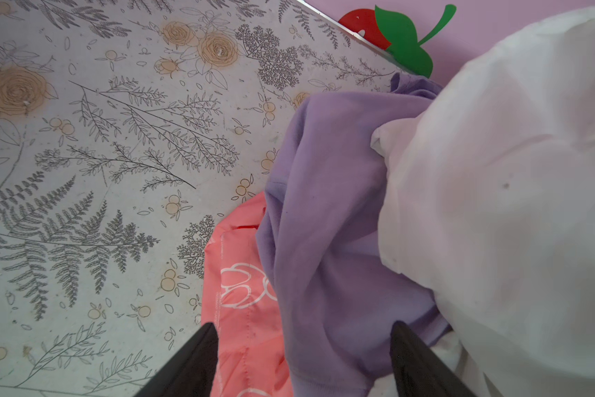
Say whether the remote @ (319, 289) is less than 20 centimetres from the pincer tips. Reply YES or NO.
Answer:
I'd need a view that shows the remote, and this one doesn't.
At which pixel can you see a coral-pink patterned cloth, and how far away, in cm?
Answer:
(242, 288), 18.2 centimetres
